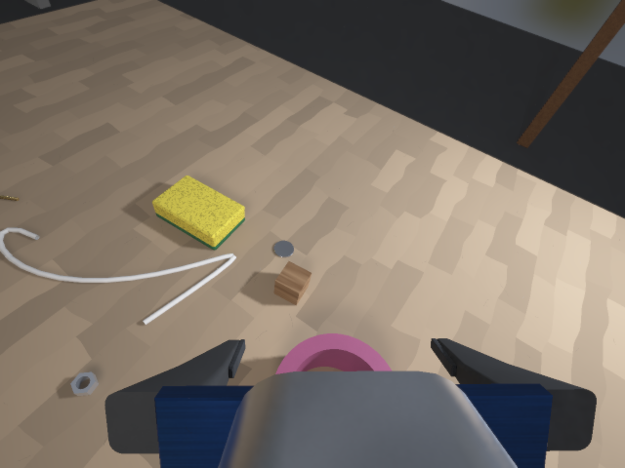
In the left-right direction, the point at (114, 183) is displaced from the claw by 0.255 meters to the left.
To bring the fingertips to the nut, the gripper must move 0.203 meters to the left, 0.100 meters down and 0.136 meters forward.
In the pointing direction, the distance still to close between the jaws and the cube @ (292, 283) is 0.204 meters.
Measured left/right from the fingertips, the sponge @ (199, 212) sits 0.136 meters to the left.
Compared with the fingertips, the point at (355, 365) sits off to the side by 0.028 meters to the right.
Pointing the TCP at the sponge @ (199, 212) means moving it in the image up.
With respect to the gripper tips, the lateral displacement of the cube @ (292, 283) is 0.030 meters to the left.
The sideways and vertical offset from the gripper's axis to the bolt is 0.351 meters to the left and 0.044 meters up.
